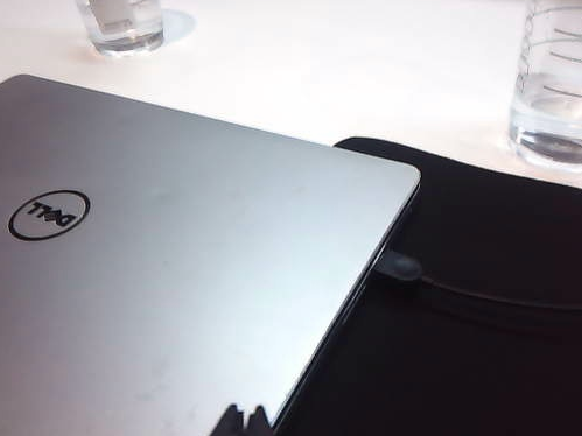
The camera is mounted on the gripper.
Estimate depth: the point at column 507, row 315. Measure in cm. 23.0 centimetres
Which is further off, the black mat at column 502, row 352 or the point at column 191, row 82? the point at column 191, row 82
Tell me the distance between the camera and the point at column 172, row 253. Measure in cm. 24.8 centimetres
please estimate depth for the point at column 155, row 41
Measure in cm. 48.6 centimetres
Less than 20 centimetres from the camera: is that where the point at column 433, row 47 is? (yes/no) no
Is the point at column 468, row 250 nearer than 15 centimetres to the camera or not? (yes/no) no
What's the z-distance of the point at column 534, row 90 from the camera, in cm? 29.9 centimetres
